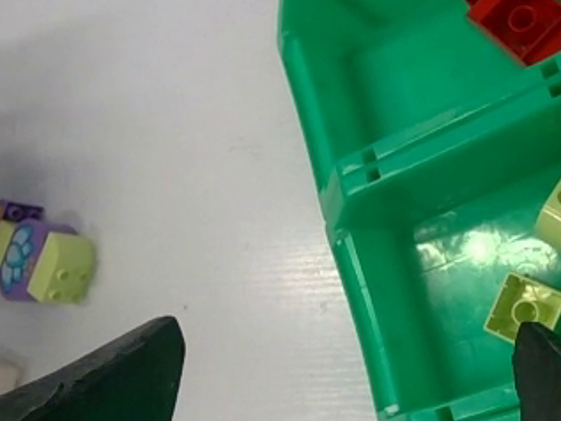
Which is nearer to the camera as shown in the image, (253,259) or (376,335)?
(376,335)

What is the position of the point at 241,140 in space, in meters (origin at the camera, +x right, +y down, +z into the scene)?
(-0.025, -0.045, 0.468)

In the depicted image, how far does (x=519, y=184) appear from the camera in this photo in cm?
34.7

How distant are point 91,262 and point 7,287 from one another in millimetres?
64

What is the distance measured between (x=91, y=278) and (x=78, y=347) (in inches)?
2.03

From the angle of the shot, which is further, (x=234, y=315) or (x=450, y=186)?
(x=234, y=315)

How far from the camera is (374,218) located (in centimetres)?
35.3

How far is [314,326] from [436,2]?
0.199m

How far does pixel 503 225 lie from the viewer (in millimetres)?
350

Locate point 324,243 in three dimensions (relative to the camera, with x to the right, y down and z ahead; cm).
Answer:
(2.7, 2.0, 41.7)

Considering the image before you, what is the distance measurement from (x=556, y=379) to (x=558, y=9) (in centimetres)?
24.8

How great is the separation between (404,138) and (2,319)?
1.344 feet

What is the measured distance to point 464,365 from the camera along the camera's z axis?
0.351m

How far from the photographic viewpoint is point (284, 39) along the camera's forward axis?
400mm

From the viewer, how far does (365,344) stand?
1.134ft

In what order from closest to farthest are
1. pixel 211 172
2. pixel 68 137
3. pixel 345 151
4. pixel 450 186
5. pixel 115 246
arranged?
pixel 450 186 → pixel 345 151 → pixel 211 172 → pixel 115 246 → pixel 68 137

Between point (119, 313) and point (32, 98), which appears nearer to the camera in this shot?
point (119, 313)

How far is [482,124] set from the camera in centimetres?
28.7

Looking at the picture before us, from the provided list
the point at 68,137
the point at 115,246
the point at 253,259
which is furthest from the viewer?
the point at 68,137

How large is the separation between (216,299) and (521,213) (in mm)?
208

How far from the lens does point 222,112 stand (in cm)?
48.1

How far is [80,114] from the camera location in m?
0.566

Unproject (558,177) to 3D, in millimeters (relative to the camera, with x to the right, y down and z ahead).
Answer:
(139, -17, 336)
